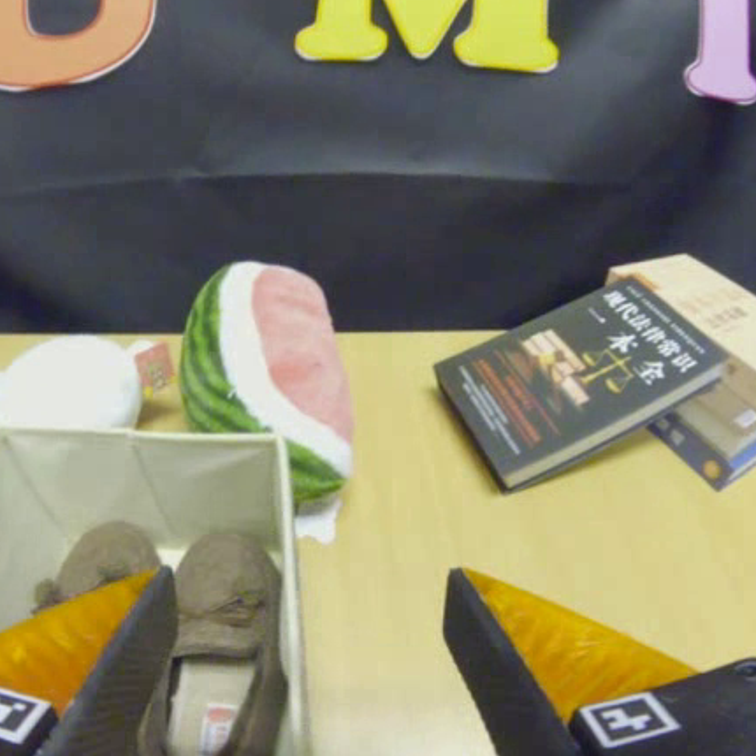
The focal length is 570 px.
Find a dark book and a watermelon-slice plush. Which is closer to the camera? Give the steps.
Dark book: pixel (591, 370), depth ≈ 52.2 cm
Watermelon-slice plush: pixel (262, 370), depth ≈ 44.7 cm
Comparison: 44.7 < 52.2
Closer: watermelon-slice plush
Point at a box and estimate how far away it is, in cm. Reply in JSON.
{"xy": [60, 479], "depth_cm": 34.7}
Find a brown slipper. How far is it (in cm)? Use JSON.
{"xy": [224, 690], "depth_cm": 30.6}
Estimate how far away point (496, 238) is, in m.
0.792
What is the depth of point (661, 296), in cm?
59.0
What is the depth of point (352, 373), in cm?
65.7
